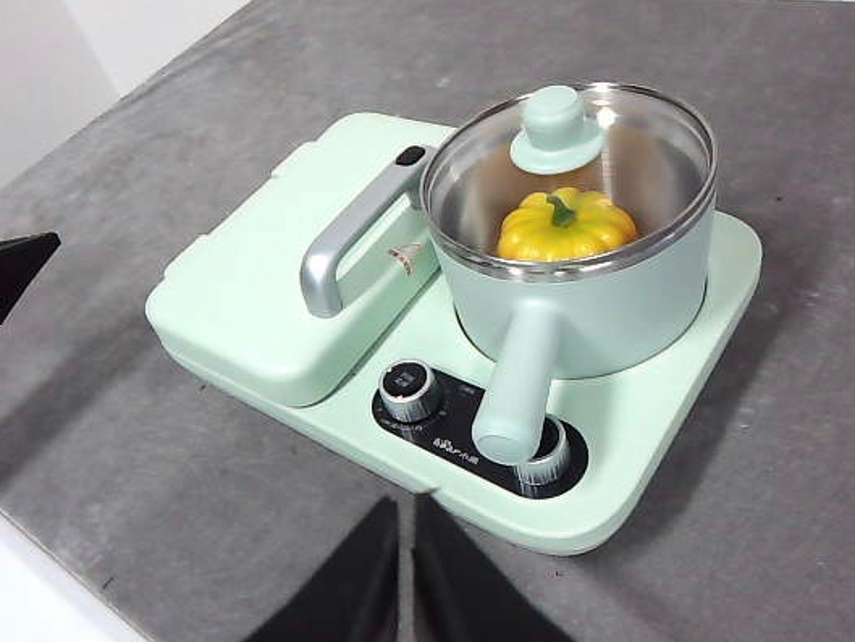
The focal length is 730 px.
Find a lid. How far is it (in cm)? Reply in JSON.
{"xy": [571, 160], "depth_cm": 37.5}
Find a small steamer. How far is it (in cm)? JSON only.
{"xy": [584, 291], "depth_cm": 36.1}
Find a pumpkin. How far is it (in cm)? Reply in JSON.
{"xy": [568, 227], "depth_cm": 41.9}
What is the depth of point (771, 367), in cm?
45.1
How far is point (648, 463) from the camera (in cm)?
37.3
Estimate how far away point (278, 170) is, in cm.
58.7
